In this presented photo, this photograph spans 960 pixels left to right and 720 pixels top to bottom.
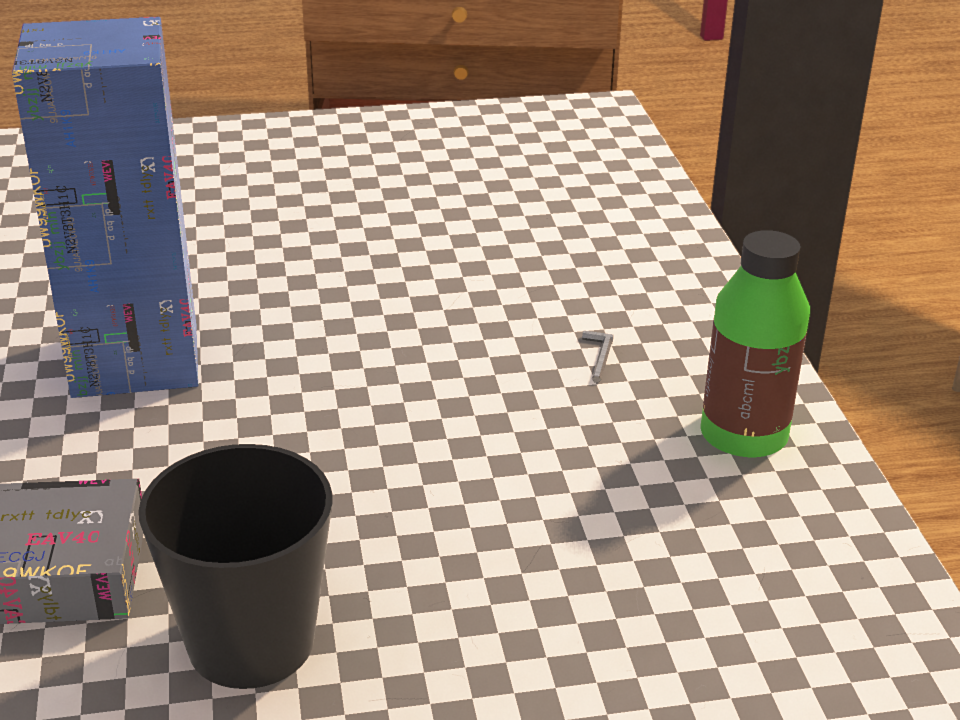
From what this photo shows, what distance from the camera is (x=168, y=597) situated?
645mm

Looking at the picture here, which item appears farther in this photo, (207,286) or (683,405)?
(207,286)

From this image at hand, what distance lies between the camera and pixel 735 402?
0.796 m

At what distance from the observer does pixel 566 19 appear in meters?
2.570

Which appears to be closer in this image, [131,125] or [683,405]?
[131,125]

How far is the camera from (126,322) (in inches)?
32.66

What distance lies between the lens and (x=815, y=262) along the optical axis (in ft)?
7.481

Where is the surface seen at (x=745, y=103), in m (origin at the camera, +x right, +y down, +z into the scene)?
(0.388, -0.375, 2.098)

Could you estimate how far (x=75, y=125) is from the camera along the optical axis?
0.758 meters

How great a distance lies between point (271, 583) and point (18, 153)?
62.5cm

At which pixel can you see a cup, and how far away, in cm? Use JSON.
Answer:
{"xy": [234, 523], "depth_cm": 69.0}

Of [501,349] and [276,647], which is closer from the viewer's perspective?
[276,647]

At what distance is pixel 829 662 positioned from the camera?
0.683 m

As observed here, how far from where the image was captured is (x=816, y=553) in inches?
29.42

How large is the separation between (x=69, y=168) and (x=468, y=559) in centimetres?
29.9

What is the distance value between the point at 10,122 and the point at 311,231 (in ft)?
8.305

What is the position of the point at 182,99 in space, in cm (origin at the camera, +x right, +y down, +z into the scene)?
(-71.3, -62.4, 343.7)

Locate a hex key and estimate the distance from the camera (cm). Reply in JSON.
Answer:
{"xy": [602, 353], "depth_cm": 89.0}

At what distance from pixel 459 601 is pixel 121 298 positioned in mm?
271
